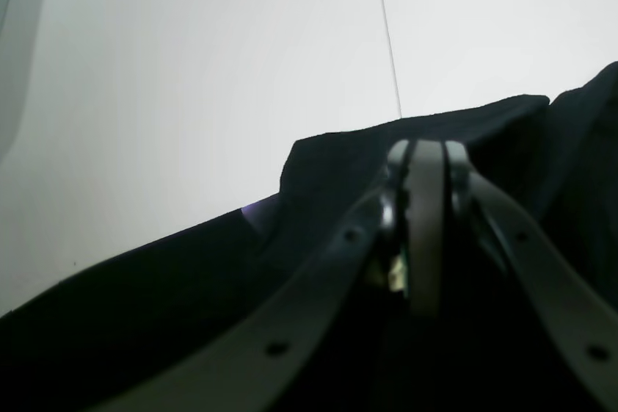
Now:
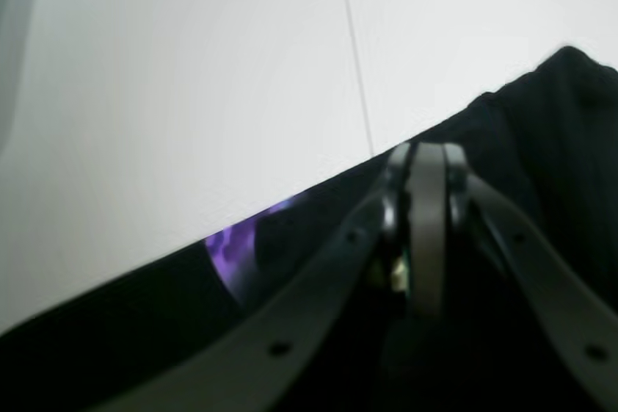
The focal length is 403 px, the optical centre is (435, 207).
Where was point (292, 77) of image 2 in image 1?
[323, 100]
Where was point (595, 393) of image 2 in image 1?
on the gripper
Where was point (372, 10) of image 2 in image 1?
[409, 38]
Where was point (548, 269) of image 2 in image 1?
on the gripper
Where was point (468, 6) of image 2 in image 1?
[509, 43]
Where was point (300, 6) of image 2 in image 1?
[333, 27]
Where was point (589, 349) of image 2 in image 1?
on the gripper
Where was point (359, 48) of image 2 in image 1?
[394, 77]
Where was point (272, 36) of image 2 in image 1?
[303, 55]
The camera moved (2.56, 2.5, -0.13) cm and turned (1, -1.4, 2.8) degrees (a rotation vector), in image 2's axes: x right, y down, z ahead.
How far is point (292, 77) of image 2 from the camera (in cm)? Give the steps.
In image 1: (323, 100)
Lens distortion: small
With the camera's turn undone = (323, 100) rotated by (-1, 1.4, -2.8) degrees = (329, 113)
Shift in x = 329 − 292 = 37 px
Pixels from centre = 329 − 435 = -106 px
Depth = (focal length × move right − pixels from centre × move ahead) ÷ shift = (403 × 2.56 − (-106) × (-0.13)) ÷ 37 = (1031.68 − 13.78) ÷ 37 = 1017.9 ÷ 37 = 27.5 cm
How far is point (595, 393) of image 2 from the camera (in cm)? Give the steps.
In image 1: it moves with the camera, so can't triangulate
Depth ≈ 5.1 cm
